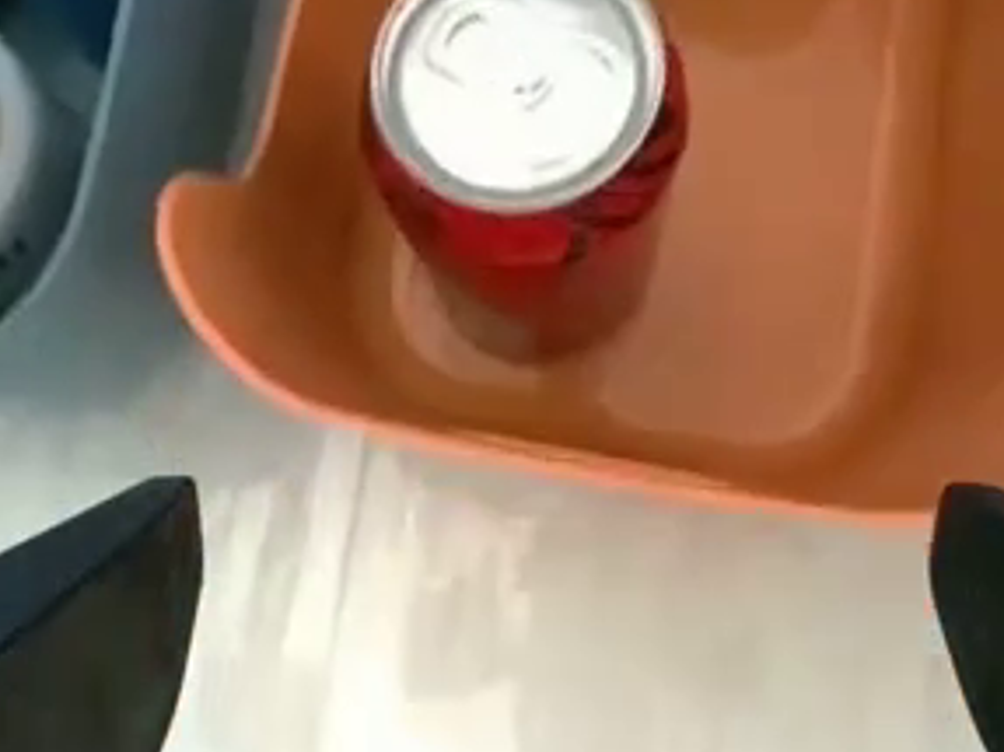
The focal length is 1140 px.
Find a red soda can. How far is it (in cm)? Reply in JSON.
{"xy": [526, 92], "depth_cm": 21.2}
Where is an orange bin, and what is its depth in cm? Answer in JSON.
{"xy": [890, 344], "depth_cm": 31.1}
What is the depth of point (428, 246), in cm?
23.0
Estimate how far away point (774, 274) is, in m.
0.321
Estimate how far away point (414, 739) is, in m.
0.314
